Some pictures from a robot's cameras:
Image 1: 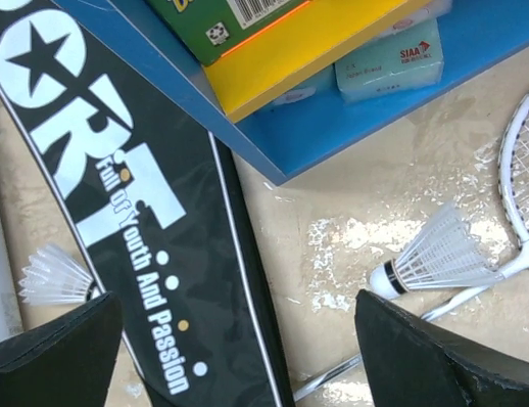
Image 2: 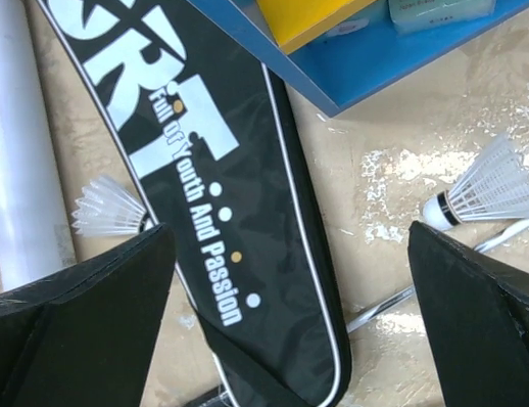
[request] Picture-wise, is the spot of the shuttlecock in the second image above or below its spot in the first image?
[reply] above
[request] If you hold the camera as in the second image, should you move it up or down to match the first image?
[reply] up
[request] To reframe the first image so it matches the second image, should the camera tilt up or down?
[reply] down
